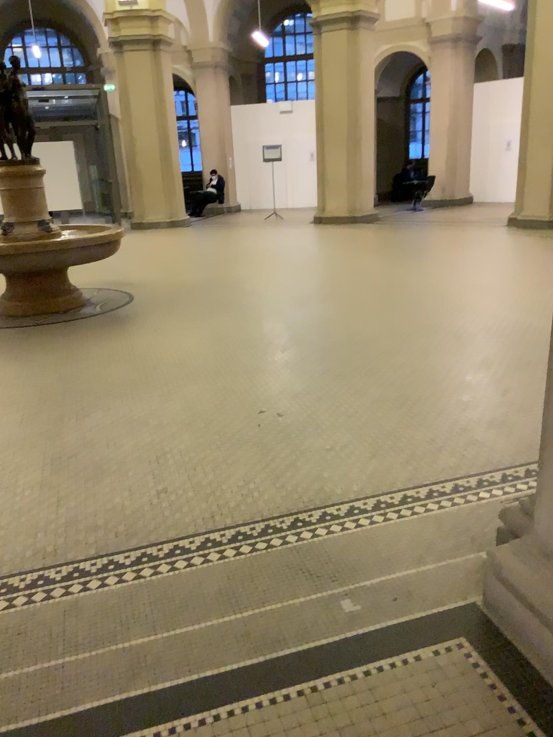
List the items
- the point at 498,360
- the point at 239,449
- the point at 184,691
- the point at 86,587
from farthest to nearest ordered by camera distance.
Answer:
the point at 498,360, the point at 239,449, the point at 86,587, the point at 184,691

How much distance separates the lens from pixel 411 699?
1.64 metres

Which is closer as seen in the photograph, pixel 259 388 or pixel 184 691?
pixel 184 691

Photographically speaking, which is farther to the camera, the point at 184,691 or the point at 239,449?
the point at 239,449

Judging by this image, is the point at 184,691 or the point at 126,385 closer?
the point at 184,691

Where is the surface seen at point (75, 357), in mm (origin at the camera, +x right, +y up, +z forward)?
(-1591, 27, 4840)

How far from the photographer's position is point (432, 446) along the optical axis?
10.1 ft

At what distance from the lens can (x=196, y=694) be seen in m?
1.70

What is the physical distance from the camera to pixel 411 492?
8.76 ft

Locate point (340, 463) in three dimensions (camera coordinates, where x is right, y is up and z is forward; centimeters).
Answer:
(31, -50, 297)

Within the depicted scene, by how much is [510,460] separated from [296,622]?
4.76ft

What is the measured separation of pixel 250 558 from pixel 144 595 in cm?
41

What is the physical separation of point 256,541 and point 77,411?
72.2 inches

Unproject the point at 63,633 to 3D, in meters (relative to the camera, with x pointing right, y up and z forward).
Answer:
(-0.68, -0.87, 1.95)

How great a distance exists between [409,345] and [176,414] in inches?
77.1

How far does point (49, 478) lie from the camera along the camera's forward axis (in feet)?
9.71

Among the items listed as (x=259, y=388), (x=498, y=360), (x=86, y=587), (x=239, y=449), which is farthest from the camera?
(x=498, y=360)

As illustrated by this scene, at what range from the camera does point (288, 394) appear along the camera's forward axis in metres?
3.86

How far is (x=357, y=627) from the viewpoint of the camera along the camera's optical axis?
1910 millimetres

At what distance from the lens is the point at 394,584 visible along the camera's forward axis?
2096mm

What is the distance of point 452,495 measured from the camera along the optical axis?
2.62m

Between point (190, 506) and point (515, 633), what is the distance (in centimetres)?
139

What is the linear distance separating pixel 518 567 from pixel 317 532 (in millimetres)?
831
